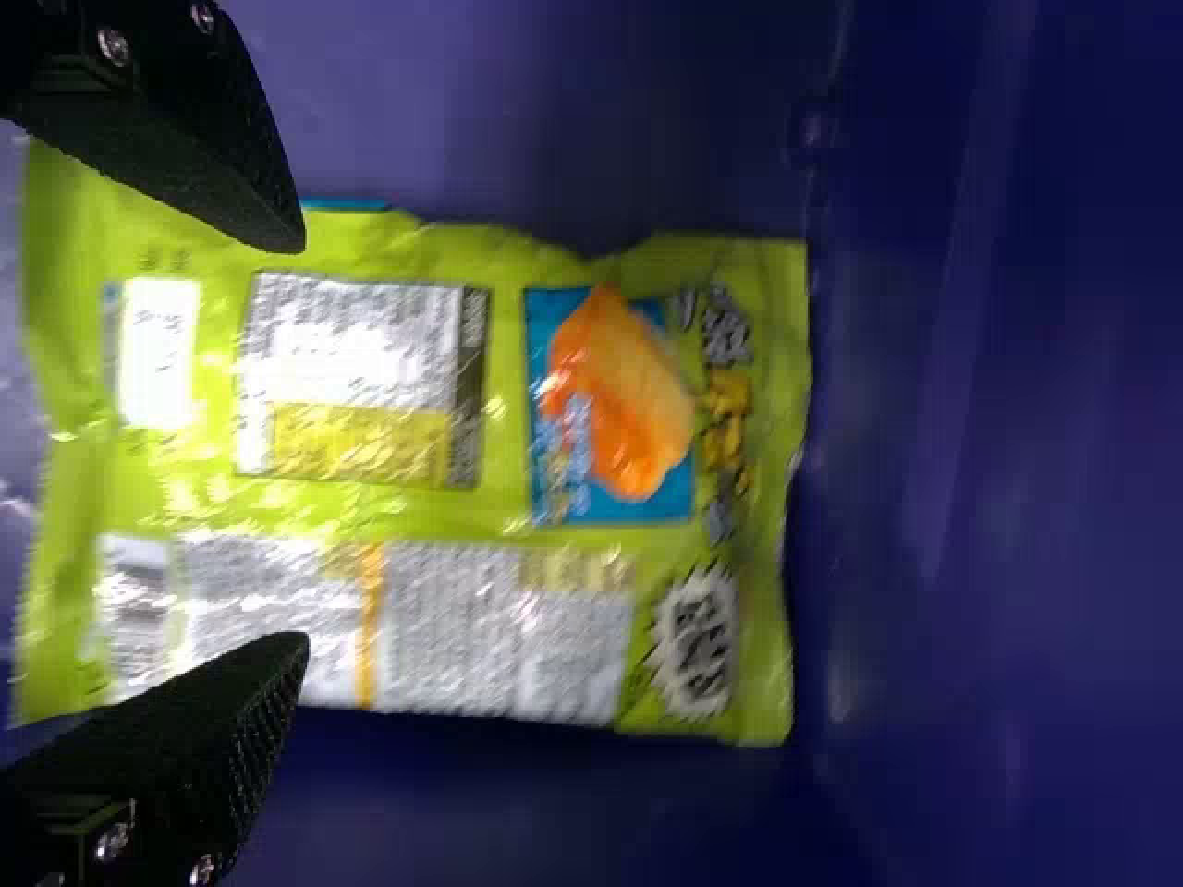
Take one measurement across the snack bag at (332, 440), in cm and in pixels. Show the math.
True size ≈ 23.3 cm
Opposite edges: (49, 431), (801, 456)
Apparent size = √((801 − 49)² + (456 − 431)²) = 752 px
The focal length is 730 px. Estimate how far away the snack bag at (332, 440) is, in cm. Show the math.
Distance = focal length × true size / apparent size = 730 × 23.3 / 752 = 22.6 cm
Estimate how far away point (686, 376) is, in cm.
22.1
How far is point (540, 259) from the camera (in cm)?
21.3
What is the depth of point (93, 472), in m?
0.207
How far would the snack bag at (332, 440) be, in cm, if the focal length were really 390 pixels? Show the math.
Distance = focal length × true size / apparent size = 390 × 23.3 / 752 = 12.1 cm
